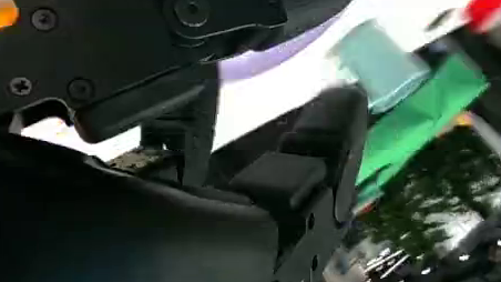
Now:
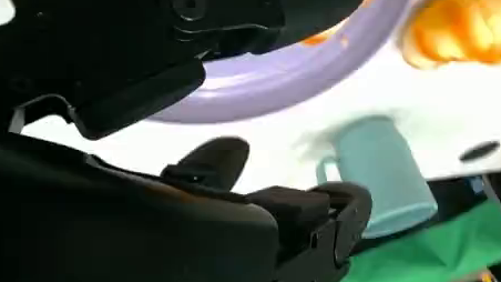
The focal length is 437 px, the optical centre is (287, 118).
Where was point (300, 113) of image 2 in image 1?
[315, 40]
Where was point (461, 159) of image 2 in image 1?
[426, 30]
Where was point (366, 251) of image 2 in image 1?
[373, 127]
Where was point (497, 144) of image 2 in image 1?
[448, 12]
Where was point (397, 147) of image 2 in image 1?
[386, 39]
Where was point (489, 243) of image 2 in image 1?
[461, 88]
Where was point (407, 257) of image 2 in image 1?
[401, 121]
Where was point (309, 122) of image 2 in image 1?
[321, 44]
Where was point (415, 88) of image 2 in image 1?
out of view
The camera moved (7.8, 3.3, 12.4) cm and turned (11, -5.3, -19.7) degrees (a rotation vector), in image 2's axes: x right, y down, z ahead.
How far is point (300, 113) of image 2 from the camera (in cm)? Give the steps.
Same point in image 1: (315, 40)
Lens distortion: small
Corrected for the turn = (315, 40) rotated by (-11, 5.3, 19.7) degrees = (365, 144)
Parallax in x = 365 − 300 = 65 px
Pixels from centre = 365 − 287 = 78 px
Depth = (focal length × move right − pixels from centre × move ahead) / parallax = (437 × 7.8 − 78 × 12.4) / 65 = (3408.6 − 967.2) / 65 = 2441.4 / 65 = 37.6 cm
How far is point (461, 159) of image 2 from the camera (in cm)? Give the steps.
Same point in image 1: (426, 30)
Lens distortion: small
Corrected for the turn = (426, 30) rotated by (-11, 5.3, 19.7) degrees = (478, 172)
Parallax in x = 478 − 461 = 17 px
Pixels from centre = 478 − 287 = 191 px
Depth = (focal length × move right − pixels from centre × move ahead) / parallax = (437 × 7.8 − 191 × 12.4) / 17 = (3408.6 − 2368.4) / 17 = 1040.2 / 17 = 61.2 cm
